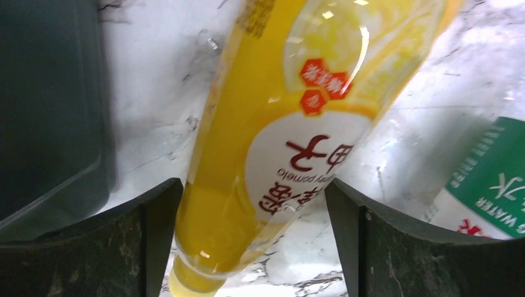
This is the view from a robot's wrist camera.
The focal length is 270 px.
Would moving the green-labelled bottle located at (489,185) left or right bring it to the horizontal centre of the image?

left

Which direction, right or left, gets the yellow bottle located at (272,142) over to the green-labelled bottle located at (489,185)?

right

